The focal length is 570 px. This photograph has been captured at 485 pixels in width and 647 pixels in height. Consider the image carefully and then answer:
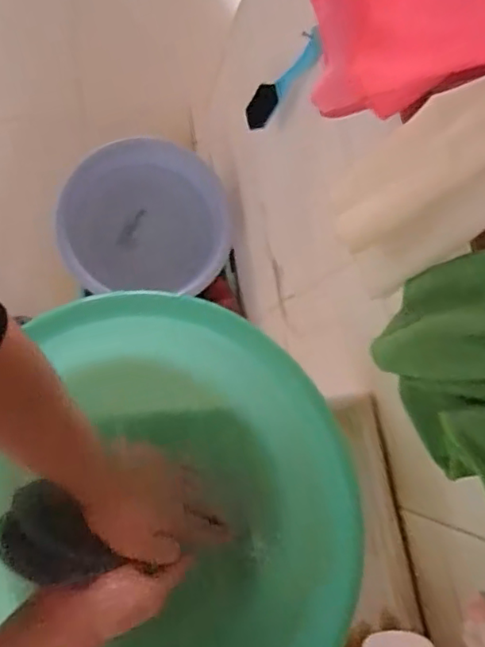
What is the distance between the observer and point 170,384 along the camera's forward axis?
59.9 centimetres

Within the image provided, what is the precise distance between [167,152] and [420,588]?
765 millimetres

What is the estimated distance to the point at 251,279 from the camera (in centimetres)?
107.0

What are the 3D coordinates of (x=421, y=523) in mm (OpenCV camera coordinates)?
(162, 180, 629)

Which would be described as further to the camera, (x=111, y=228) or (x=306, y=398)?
(x=111, y=228)

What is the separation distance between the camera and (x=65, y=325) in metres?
0.485

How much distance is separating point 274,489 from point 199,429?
8.7cm

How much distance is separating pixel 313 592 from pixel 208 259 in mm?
652

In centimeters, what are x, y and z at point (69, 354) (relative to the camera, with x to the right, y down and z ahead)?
(-16.8, 2.7, 53.6)

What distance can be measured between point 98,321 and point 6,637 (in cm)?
23.5

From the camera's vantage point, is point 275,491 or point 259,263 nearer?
point 275,491

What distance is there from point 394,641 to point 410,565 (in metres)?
0.079

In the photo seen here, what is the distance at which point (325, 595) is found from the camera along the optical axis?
1.779ft

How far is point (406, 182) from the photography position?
35.6 centimetres

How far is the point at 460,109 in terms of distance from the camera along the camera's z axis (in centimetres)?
32.5

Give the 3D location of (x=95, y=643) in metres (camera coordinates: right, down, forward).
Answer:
(-0.114, 0.229, 0.455)

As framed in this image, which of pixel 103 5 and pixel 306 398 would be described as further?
pixel 103 5

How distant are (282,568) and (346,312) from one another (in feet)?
1.065

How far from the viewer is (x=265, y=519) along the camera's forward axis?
57.6 cm

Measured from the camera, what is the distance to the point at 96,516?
49.0 centimetres

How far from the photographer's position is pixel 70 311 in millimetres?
479

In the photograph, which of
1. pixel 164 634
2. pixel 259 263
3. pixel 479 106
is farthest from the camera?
pixel 259 263

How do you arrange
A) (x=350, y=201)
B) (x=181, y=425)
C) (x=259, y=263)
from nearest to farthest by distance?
(x=350, y=201) → (x=181, y=425) → (x=259, y=263)
